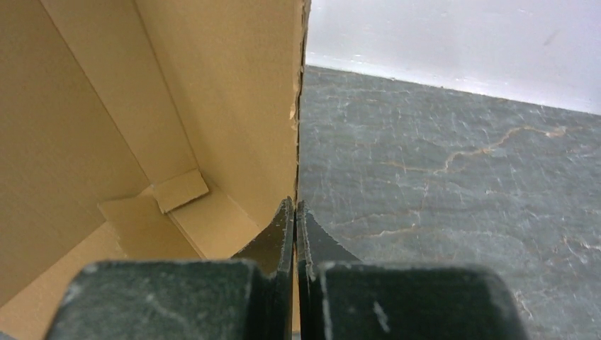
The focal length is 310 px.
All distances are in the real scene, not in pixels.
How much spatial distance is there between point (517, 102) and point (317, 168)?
319mm

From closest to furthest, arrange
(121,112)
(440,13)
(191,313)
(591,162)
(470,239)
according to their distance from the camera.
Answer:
(191,313) → (121,112) → (470,239) → (591,162) → (440,13)

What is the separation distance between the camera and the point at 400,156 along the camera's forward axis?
384 millimetres

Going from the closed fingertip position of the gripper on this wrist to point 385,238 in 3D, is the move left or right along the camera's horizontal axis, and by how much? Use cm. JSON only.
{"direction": "right", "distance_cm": 9.0}

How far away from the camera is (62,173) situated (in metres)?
0.255

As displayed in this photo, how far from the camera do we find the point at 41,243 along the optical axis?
26.8 cm

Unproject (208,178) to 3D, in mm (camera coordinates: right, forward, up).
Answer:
(-104, 353, -8)

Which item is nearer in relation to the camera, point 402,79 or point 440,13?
point 440,13

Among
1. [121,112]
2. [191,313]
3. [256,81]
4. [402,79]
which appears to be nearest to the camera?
[191,313]

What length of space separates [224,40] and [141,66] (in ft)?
0.389

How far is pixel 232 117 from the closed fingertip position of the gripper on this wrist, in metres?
0.100

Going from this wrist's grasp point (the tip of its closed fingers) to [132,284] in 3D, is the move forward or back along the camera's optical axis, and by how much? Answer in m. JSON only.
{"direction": "back", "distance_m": 0.117}

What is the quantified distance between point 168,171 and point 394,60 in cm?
38.5

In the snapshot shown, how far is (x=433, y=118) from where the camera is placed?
1.398 ft

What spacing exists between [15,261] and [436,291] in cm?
34.6

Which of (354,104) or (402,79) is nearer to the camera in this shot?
(354,104)

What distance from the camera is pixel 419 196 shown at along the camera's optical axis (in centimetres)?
34.4

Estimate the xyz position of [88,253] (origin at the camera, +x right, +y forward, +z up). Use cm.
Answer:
(-20.4, 29.4, -8.0)

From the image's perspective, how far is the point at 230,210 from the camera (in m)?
0.333

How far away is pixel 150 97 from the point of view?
271 mm

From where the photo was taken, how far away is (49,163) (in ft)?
0.801

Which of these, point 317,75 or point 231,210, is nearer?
point 231,210

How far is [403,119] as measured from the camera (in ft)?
1.401

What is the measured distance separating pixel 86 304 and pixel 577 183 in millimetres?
466

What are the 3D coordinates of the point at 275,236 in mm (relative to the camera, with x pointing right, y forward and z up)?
(-8, 97, -21)

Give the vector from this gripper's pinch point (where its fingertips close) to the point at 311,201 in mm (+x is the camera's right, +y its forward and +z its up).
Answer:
(16, 197, -18)

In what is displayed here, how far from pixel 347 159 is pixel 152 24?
251 millimetres
